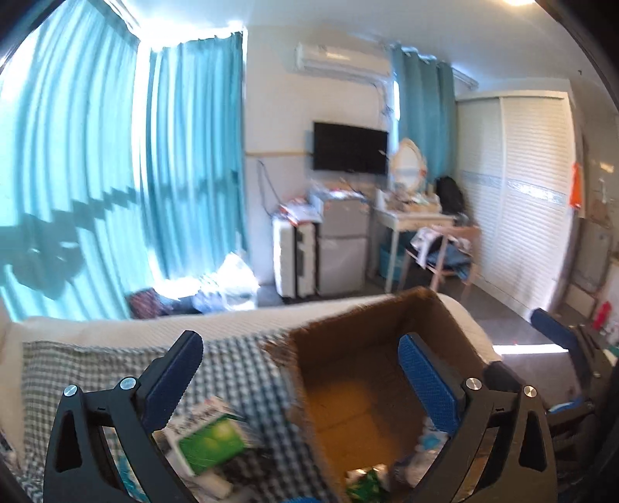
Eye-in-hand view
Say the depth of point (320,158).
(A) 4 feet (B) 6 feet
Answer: (B)
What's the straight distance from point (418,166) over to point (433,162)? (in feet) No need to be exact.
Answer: 1 foot
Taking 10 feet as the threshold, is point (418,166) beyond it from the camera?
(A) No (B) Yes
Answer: (A)
